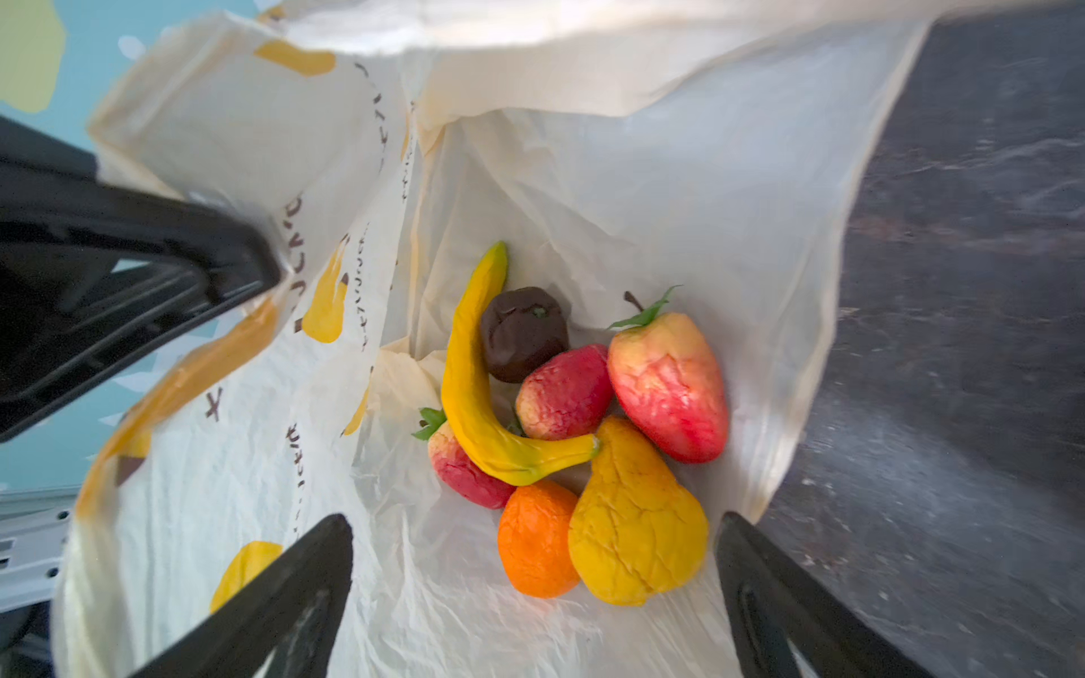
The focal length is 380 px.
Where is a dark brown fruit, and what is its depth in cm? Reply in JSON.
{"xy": [523, 331], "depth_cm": 24.3}
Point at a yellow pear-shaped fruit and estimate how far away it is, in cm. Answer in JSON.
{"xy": [638, 522], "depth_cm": 17.6}
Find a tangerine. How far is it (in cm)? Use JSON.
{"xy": [536, 540], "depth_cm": 22.0}
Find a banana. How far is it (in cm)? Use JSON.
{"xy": [470, 399], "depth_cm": 24.5}
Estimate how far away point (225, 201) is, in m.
0.096
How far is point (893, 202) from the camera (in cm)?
18.4
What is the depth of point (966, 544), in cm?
15.2
